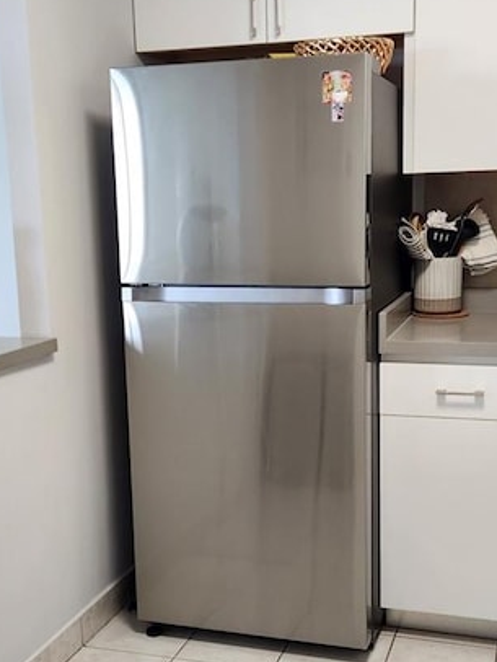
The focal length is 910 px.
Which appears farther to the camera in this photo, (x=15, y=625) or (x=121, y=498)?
(x=121, y=498)

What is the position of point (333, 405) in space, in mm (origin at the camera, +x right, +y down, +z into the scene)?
(224, 198, 2399)

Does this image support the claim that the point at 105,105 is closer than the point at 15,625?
No

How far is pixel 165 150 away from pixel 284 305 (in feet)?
1.70

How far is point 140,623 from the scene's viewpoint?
9.04ft

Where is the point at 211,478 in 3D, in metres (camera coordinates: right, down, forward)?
(-0.11, 0.42, 2.55)

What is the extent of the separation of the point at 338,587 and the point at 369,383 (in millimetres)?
573

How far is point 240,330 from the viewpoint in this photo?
8.03 ft

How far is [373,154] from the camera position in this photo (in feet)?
7.67

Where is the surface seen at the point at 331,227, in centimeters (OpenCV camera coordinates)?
(21, -26, 232)

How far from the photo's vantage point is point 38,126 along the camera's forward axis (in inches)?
93.8

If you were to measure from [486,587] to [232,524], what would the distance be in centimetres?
73

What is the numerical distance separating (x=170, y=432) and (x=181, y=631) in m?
0.63

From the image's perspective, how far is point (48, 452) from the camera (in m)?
2.45

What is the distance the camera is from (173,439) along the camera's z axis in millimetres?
2577

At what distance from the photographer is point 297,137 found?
7.62ft

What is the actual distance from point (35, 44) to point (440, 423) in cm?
143

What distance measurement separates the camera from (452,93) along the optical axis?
2.56 m

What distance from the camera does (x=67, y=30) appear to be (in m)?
2.49

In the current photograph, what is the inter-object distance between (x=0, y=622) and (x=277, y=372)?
37.3 inches
